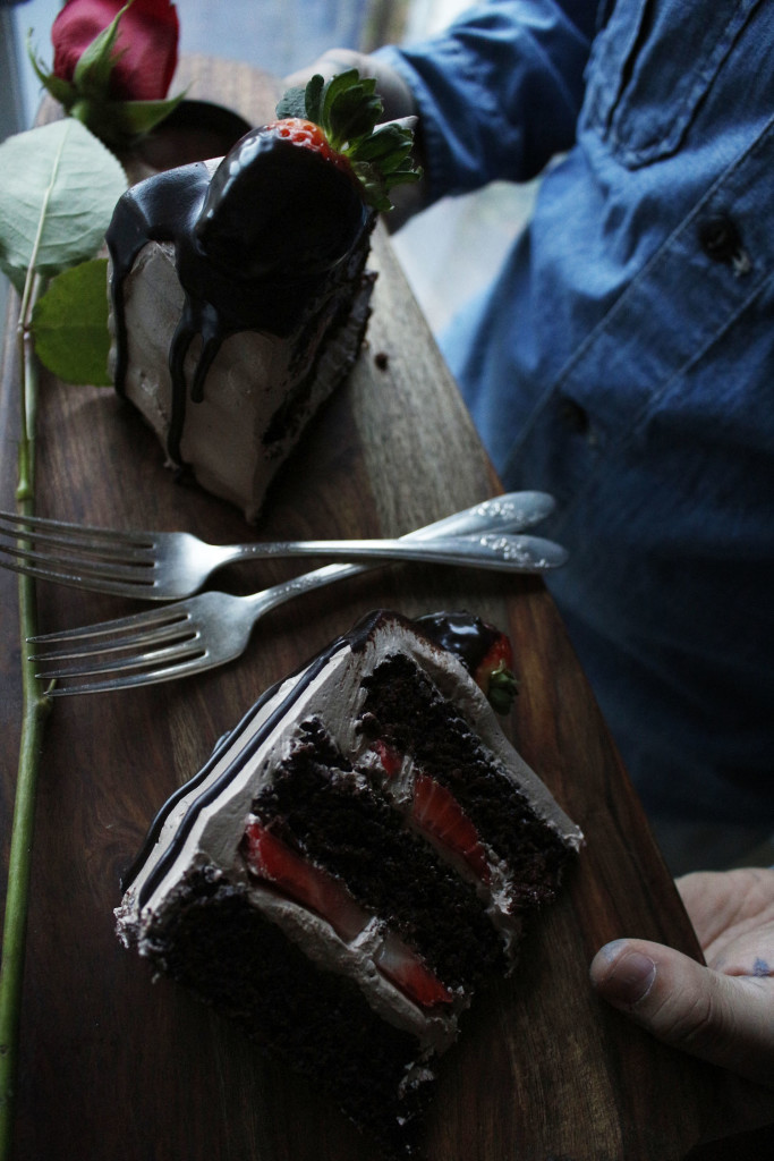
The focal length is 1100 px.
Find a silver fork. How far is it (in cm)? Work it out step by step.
Location: (211, 619)
Opposite edges: (44, 679), (545, 502)
Size in the image = √((545 - 44)² + (679 - 502)²) = 531 px
Real size ≈ 17.3 cm
Depth = focal length × real size / size in the image = 1100 × 17.3 / 531 = 35.8 cm
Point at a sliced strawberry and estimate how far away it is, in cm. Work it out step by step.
Location: (302, 881)
Opposite edges: (245, 835), (362, 929)
Size in the image = √((362 - 245)² + (929 - 835)²) = 150 px
Real size ≈ 4.3 cm
Depth = focal length × real size / size in the image = 1100 × 4.3 / 150 = 31.5 cm
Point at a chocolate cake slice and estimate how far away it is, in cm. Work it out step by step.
Location: (253, 282)
Opposite edges: (173, 467), (343, 74)
Size in the image = √((343 - 173)² + (467 - 74)²) = 428 px
Real size ≈ 12.9 cm
Depth = focal length × real size / size in the image = 1100 × 12.9 / 428 = 33.2 cm
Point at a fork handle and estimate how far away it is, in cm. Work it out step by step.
Location: (428, 551)
Opposite edges: (240, 547), (566, 553)
Size in the image = √((566 - 240)² + (553 - 547)²) = 326 px
Real size ≈ 11.6 cm
Depth = focal length × real size / size in the image = 1100 × 11.6 / 326 = 39.1 cm
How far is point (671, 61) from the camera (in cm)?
40.9
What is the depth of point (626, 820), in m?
0.381
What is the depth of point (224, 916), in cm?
30.2
